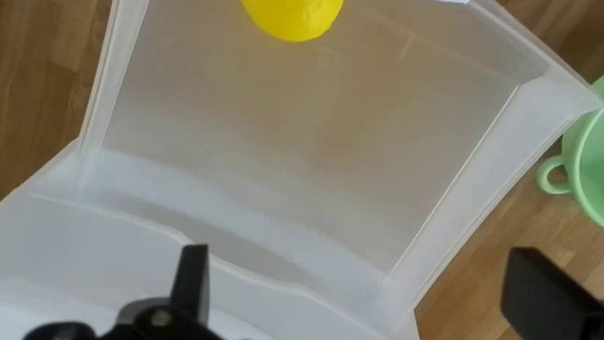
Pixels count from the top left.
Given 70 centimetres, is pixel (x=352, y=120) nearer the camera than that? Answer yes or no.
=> yes
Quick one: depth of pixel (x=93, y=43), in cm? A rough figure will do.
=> Looks like 49 centimetres.
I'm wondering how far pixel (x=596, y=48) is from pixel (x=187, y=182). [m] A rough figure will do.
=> About 0.35 metres apart.
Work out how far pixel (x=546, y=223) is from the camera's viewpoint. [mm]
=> Depth: 538 millimetres.
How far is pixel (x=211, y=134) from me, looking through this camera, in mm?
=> About 367 millimetres.
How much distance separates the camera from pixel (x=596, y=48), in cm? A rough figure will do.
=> Pixel (x=596, y=48) sits about 47 centimetres away.
